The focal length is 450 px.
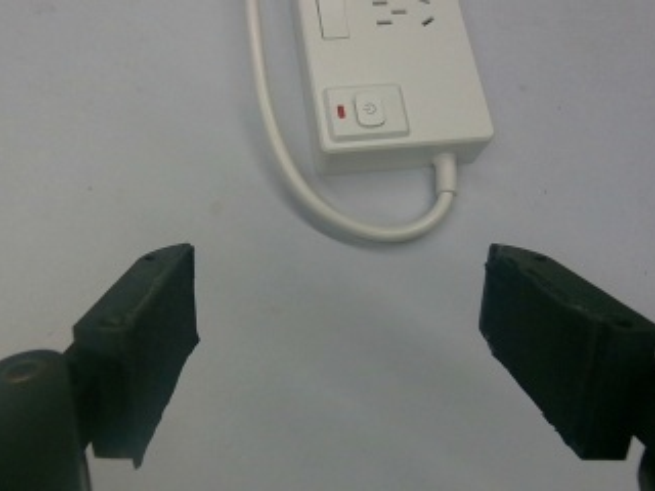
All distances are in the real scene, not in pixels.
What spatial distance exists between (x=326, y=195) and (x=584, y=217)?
13.5cm

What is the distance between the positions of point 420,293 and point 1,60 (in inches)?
9.75

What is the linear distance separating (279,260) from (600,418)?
15.5cm

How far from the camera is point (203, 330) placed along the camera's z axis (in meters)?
0.198

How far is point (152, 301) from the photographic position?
7.5 cm

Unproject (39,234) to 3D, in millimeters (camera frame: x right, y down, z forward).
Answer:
(-135, -5, 200)

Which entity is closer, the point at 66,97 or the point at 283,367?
the point at 283,367

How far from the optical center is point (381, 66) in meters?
0.219

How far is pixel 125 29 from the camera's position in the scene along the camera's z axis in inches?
9.32

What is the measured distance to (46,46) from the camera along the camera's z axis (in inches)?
8.96

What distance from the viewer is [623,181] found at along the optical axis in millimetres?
248

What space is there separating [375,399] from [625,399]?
0.138 meters

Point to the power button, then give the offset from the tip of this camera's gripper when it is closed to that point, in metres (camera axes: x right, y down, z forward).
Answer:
(373, 109), offset (0.020, -0.070, 0.097)

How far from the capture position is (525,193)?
9.38 inches

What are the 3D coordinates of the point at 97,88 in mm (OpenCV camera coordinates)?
(-121, -82, 224)

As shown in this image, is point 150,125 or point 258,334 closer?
point 258,334

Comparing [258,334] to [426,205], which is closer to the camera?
[258,334]

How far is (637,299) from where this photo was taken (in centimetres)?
23.0
